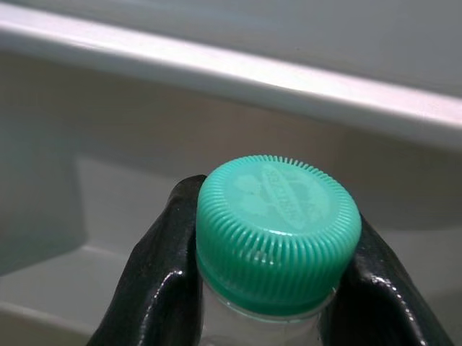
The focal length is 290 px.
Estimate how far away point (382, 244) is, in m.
0.066
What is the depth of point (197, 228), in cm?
6.2
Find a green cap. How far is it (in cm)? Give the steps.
Location: (278, 225)
Opposite edges: (198, 206), (347, 264)
Apparent size = sqrt((347 - 198)**2 + (264 - 206)**2) = 160 px
Physical size ~ 3.3 cm
Distance = focal length * physical size / apparent size = 290 * 3.3 / 160 = 6.0 cm
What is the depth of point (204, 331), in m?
0.068
